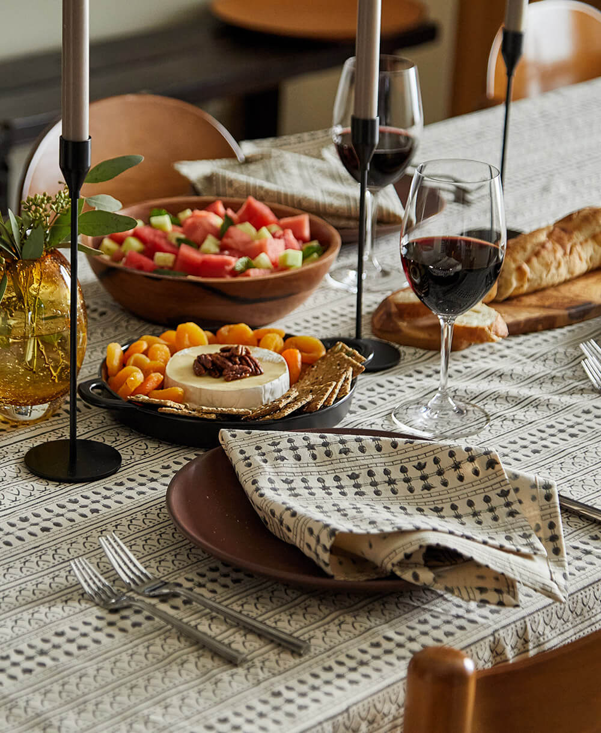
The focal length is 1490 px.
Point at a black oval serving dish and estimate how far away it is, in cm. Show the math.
Pixel: (207, 427)
Edge pixels: (84, 401), (348, 410)
Span in pixels = sqrt((348 - 84)^2 + (410 - 401)^2) = 264 px
Actual span: about 21.2 cm
Distance from the camera = focal length * actual span / span in pixels = 1490 * 21.2 / 264 = 119.7 cm
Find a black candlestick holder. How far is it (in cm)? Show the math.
Pixel: (72, 448)
Edge pixels: (72, 140), (72, 480)
Span in pixels = 480 - 140 = 340 px
Actual span: about 26.7 cm
Distance from the camera = focal length * actual span / span in pixels = 1490 * 26.7 / 340 = 117.0 cm
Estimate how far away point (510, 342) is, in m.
1.445
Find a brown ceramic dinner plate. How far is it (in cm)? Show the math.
Pixel: (243, 529)
Edge pixels: (169, 487), (413, 586)
Span in pixels = sqrt((413 - 169)^2 + (586 - 487)^2) = 263 px
Actual span: about 18.7 cm
Distance from the camera = focal length * actual span / span in pixels = 1490 * 18.7 / 263 = 105.9 cm
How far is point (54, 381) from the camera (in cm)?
122.3
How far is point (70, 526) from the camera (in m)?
1.095
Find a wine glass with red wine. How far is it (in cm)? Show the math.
Pixel: (451, 271)
Edge pixels: (440, 436), (458, 159)
Span in pixels = sqrt((458 - 440)^2 + (436 - 159)^2) = 278 px
Actual span: about 22.2 cm
Distance from the camera = focal length * actual span / span in pixels = 1490 * 22.2 / 278 = 119.0 cm
